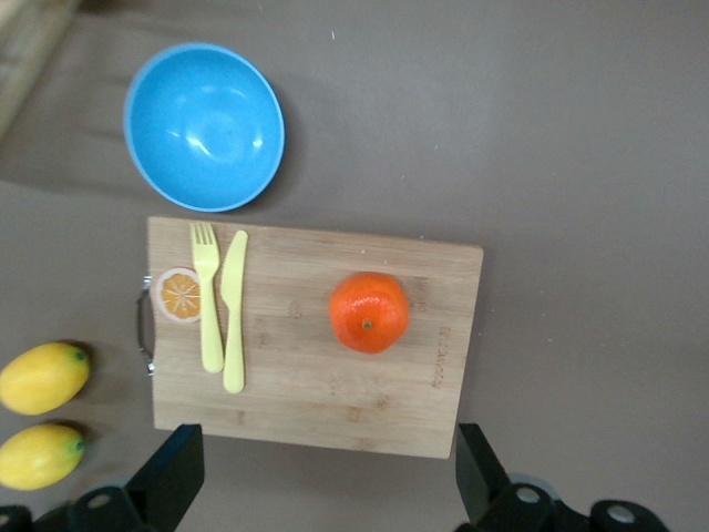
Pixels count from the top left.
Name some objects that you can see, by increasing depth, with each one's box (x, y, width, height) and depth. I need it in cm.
1. orange tangerine: [329, 272, 80, 83]; 37.3 cm
2. blue bowl: [123, 43, 162, 169]; 39.2 cm
3. yellow fork: [191, 223, 33, 151]; 41.7 cm
4. yellow lemon: [0, 342, 90, 73]; 42.1 cm
5. yellow knife: [220, 231, 28, 162]; 42.7 cm
6. orange slice: [154, 267, 47, 57]; 43.0 cm
7. yellow lemon: [0, 423, 84, 68]; 44.3 cm
8. wooden cutting board: [148, 217, 335, 241]; 45.6 cm

